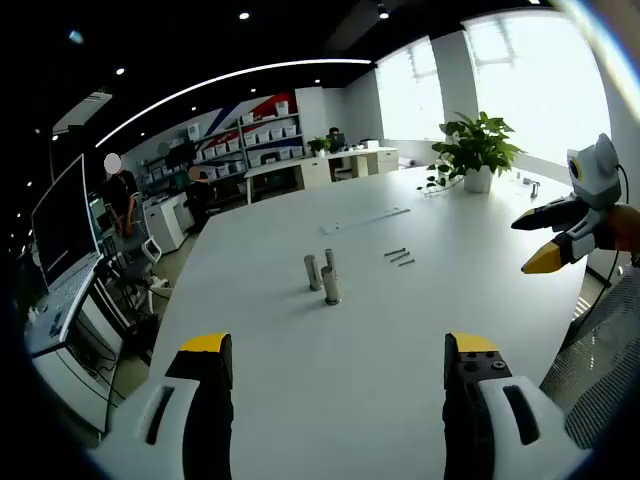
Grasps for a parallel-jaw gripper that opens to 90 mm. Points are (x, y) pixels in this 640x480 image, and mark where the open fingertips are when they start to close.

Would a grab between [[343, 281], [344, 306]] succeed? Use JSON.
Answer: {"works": false, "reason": "slips"}

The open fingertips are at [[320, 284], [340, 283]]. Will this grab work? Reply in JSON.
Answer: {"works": true}

